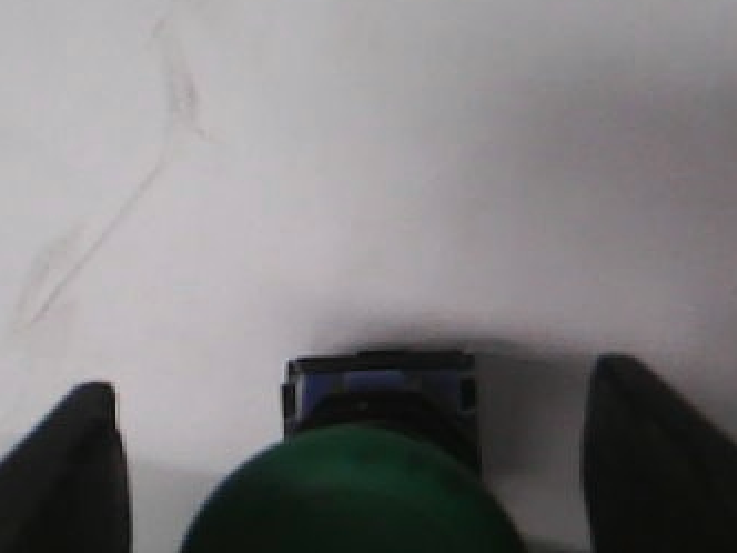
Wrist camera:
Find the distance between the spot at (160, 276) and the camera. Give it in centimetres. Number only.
19.3
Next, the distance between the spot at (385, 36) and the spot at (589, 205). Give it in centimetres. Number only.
4.6
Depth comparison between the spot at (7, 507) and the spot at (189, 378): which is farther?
spot at (189, 378)
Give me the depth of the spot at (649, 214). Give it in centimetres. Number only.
18.7
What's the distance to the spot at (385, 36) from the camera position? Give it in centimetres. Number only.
18.8
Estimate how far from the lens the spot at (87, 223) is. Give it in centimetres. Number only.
19.4
